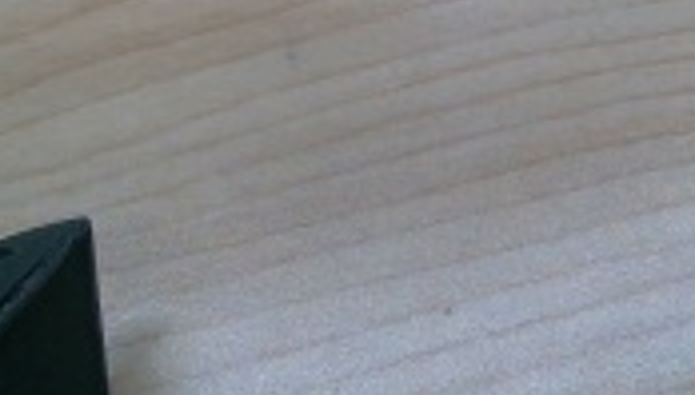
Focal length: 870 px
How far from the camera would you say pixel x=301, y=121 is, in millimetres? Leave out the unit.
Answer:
123
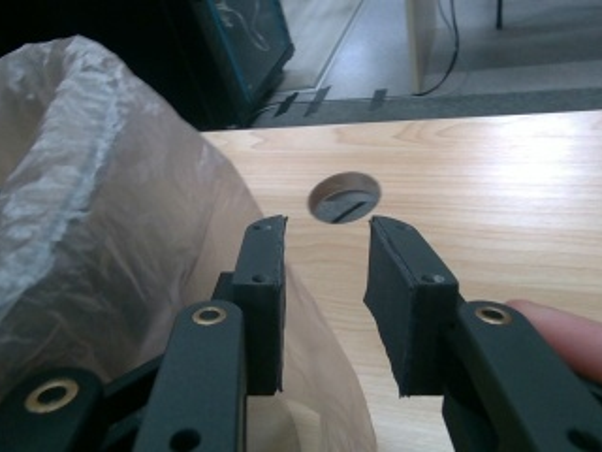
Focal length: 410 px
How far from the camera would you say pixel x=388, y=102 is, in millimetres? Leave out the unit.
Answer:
1541
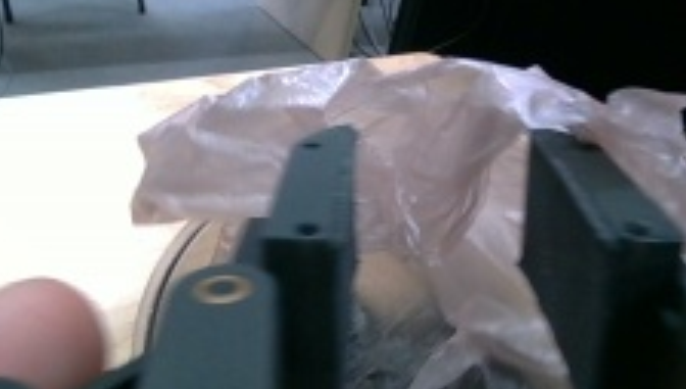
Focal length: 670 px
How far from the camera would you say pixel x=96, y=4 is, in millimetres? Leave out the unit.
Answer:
2252
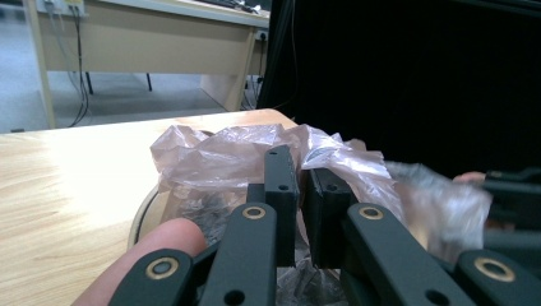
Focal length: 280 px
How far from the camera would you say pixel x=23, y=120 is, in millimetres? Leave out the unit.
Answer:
1468
